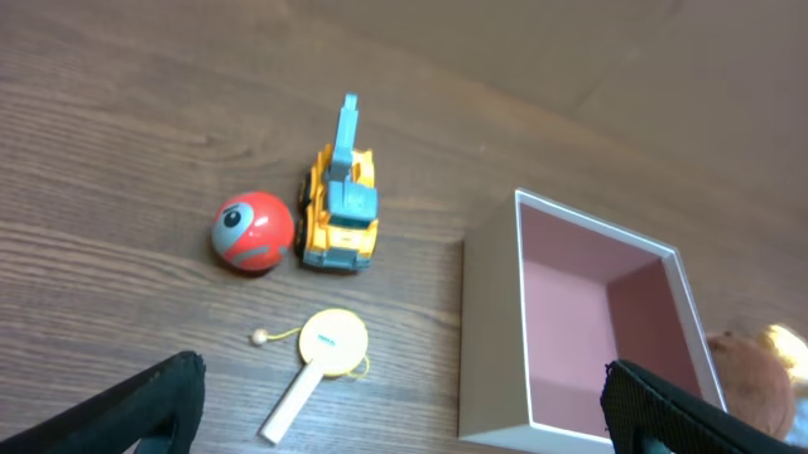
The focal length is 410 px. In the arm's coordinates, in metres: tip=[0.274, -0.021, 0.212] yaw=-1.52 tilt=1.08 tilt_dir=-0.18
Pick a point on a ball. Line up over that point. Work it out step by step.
Ball: at (254, 225)
Spot straight below the gripper: (269, 450)
Offset right in the picture ≈ -0.041 m
Offset up in the picture ≈ 0.132 m
Picture right, in the arm's axes = (cos(yaw), sin(yaw)) = (cos(-1.52), sin(-1.52)) = (0.051, -0.999)
Picture up, in the arm's axes = (-sin(yaw), cos(yaw)) = (0.999, 0.051)
Move = offset right · picture right + offset up · picture up = -0.041 · (0.051, -0.999) + 0.132 · (0.999, 0.051) = (0.130, 0.048) m
New position = tip + move = (0.274, -0.021) + (0.130, 0.048) = (0.404, 0.027) m
Length of the move = √(0.130² + 0.048²) = 0.139 m
Lined up to begin with (within 0.02 m)? 0.139 ≥ 0.02, so no
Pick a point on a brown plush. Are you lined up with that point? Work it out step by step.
Brown plush: at (753, 376)
Spot straight below the gripper: (269, 450)
Offset right in the picture ≈ 0.417 m
Offset up in the picture ≈ 0.069 m
Picture right, in the arm's axes = (cos(yaw), sin(yaw)) = (cos(-1.52), sin(-1.52)) = (0.051, -0.999)
Picture up, in the arm's axes = (-sin(yaw), cos(yaw)) = (0.999, 0.051)
Move = offset right · picture right + offset up · picture up = 0.417 · (0.051, -0.999) + 0.069 · (0.999, 0.051) = (0.090, -0.413) m
New position = tip + move = (0.274, -0.021) + (0.090, -0.413) = (0.364, -0.434) m
Length of the move = √(0.090² + (-0.413)²) = 0.423 m
Lined up (within 0.02 m)? 0.423 ≥ 0.02, so no
